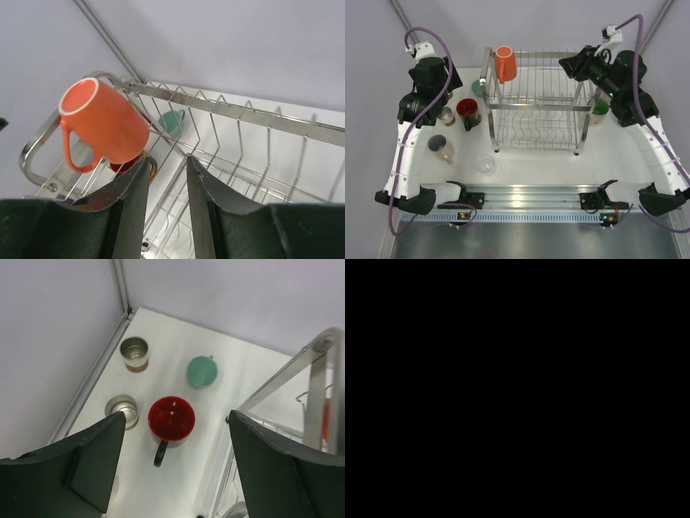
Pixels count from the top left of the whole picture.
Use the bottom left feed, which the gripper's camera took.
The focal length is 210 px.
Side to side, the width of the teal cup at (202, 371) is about 0.088 metres.
